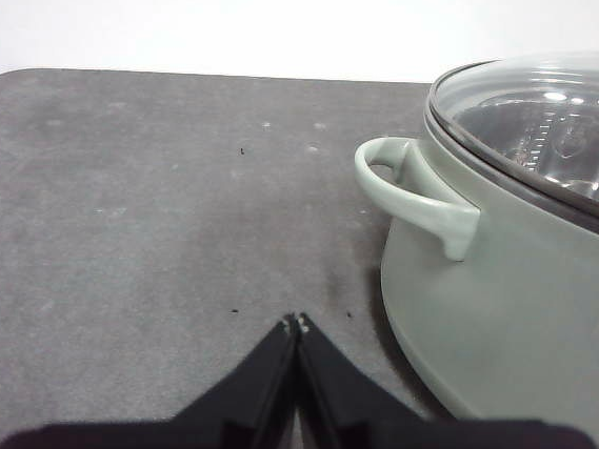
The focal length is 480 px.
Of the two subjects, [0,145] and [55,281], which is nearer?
[55,281]

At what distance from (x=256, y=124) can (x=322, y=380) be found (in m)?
0.510

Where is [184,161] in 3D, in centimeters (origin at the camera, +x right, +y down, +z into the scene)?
(-11.5, -6.3, 48.0)

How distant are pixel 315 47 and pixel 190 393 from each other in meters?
0.614

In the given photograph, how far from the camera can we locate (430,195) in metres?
0.205

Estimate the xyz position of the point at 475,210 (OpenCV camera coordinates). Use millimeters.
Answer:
(68, -5, 185)

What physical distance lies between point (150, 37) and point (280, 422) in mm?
720

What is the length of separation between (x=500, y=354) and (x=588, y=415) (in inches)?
1.39

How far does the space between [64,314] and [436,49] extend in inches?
26.52

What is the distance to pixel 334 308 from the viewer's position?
0.312 m

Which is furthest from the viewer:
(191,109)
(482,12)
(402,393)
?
(482,12)

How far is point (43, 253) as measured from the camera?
341 mm

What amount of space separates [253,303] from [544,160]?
21.7 cm

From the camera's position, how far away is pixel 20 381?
0.820 feet

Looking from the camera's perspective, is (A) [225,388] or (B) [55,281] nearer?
(A) [225,388]

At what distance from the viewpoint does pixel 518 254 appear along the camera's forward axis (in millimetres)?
174

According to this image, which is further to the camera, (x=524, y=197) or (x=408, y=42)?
(x=408, y=42)

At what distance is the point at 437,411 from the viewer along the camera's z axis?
9.87 inches

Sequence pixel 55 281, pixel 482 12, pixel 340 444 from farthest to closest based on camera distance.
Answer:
1. pixel 482 12
2. pixel 55 281
3. pixel 340 444

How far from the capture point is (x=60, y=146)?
491 mm

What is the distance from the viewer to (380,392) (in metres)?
0.087

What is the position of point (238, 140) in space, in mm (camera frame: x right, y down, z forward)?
(-68, -94, 532)

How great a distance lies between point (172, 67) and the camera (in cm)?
73.6
